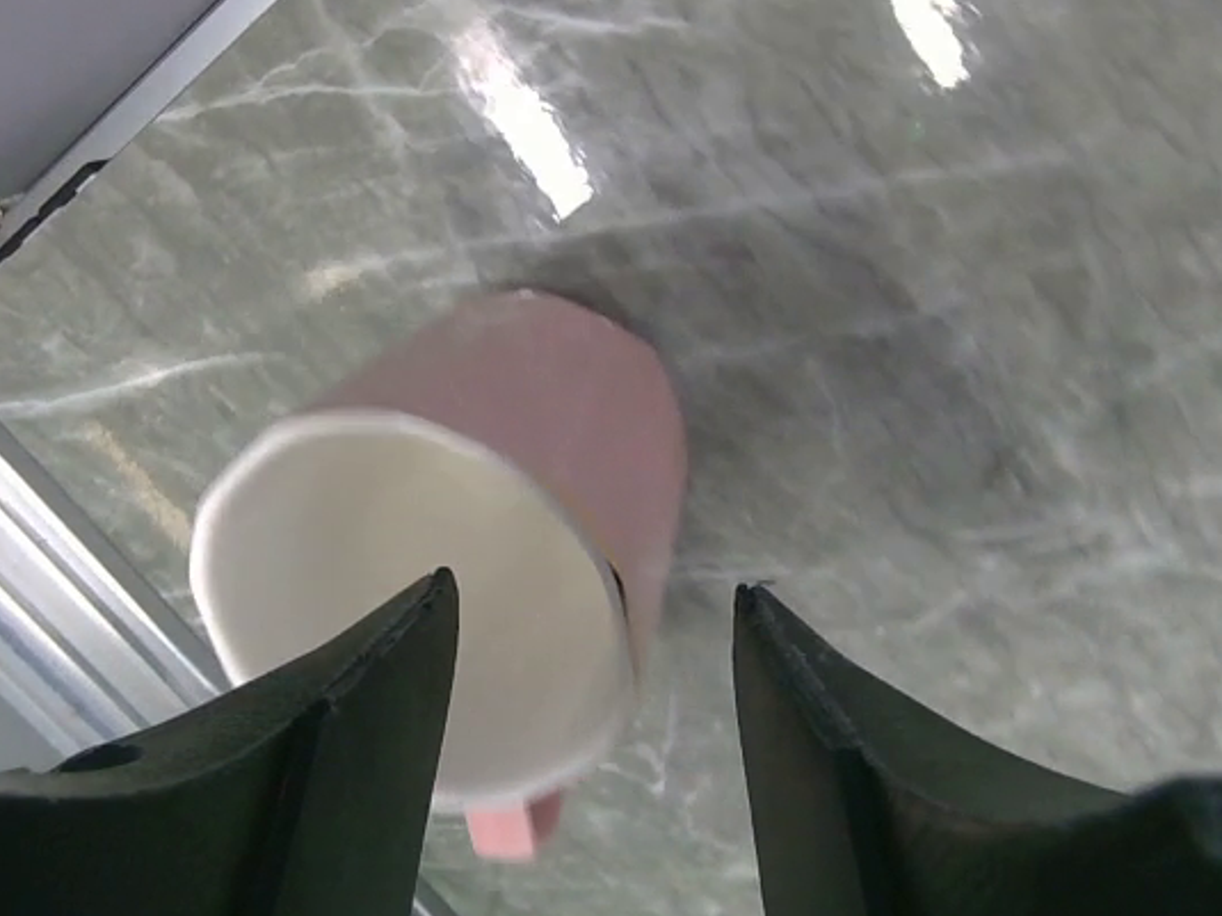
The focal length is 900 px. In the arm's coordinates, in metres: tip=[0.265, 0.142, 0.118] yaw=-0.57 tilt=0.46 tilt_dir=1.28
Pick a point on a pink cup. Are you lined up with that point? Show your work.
Pink cup: at (503, 448)
Spot straight below the gripper: (651, 436)
Error right in the image ≈ -0.015 m
Error up in the image ≈ 0.026 m
Image right, in the arm's axes = (cos(yaw), sin(yaw)) = (cos(-0.57), sin(-0.57)) = (0.842, -0.540)
Image up, in the arm's axes = (-sin(yaw), cos(yaw)) = (0.540, 0.842)
Move = error right × image right + error up × image up = -0.015 × (0.842, -0.540) + 0.026 × (0.540, 0.842) = (0.001, 0.030) m
New position = tip + move = (0.265, 0.142) + (0.001, 0.030) = (0.266, 0.172) m
Distance to move = √(0.001² + 0.030²) = 0.030 m
Lined up (within 0.02 m)? 0.030 ≥ 0.02, so no
